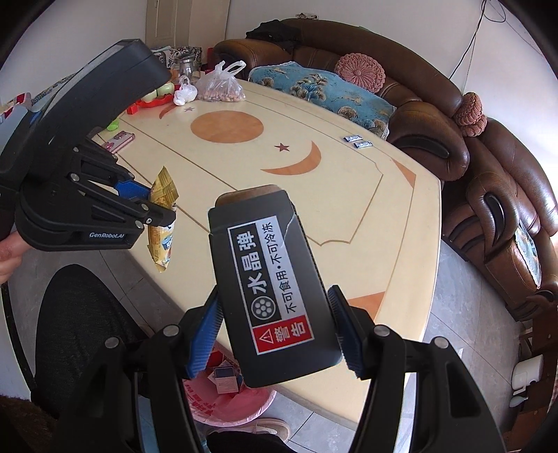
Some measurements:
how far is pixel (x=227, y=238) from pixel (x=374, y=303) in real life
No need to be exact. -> approximately 29 centimetres
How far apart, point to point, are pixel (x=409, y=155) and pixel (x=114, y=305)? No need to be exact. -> approximately 133 centimetres
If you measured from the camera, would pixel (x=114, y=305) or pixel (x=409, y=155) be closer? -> pixel (x=114, y=305)
